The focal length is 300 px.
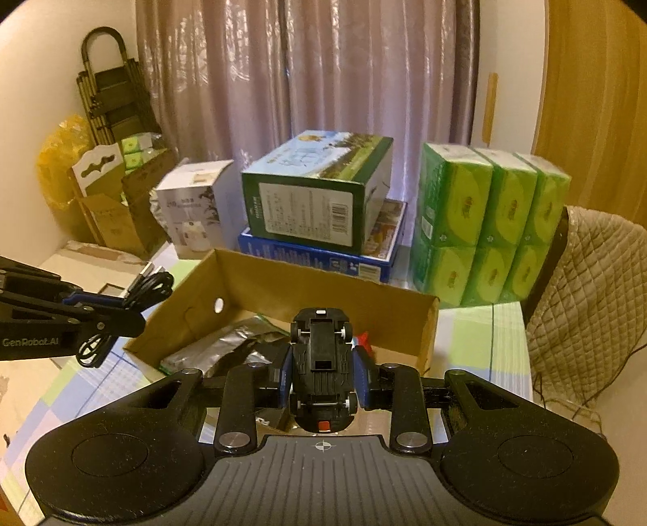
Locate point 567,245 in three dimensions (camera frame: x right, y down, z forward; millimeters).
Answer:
(462, -62, 429)

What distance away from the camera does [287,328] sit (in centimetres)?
47.6

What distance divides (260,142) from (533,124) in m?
1.289

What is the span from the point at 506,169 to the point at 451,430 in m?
0.395

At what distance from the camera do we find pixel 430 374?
40.6 cm

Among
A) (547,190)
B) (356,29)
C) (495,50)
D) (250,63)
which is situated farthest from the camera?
(250,63)

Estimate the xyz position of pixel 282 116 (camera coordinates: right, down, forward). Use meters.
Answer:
(-0.183, -0.750, 1.255)

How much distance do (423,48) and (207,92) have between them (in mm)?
1060

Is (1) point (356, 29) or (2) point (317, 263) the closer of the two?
(2) point (317, 263)

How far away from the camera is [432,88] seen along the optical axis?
982mm

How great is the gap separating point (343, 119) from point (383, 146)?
83.5 cm

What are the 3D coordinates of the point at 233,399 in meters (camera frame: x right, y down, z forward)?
(-0.023, 0.031, 0.072)

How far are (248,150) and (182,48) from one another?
72.7cm

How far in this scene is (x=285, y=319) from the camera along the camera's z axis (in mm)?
486

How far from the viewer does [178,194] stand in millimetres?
519

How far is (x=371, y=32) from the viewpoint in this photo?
94.0cm

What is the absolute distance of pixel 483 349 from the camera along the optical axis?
43.0 centimetres

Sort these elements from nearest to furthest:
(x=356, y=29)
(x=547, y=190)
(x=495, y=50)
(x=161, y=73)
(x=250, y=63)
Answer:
(x=547, y=190) < (x=495, y=50) < (x=356, y=29) < (x=250, y=63) < (x=161, y=73)

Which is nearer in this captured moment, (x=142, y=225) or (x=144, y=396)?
(x=144, y=396)

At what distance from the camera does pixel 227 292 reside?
489mm

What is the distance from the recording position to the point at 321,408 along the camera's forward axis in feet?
0.375

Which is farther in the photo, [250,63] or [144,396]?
[250,63]

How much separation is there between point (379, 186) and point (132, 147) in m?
1.261
